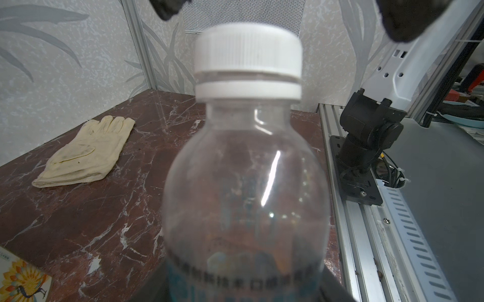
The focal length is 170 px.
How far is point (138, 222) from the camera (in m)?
0.289
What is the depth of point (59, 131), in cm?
49.8
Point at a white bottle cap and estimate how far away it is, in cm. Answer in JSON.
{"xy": [236, 47], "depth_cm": 4.7}
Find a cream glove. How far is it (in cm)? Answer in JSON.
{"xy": [83, 161], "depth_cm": 38.6}
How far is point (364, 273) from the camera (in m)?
0.245
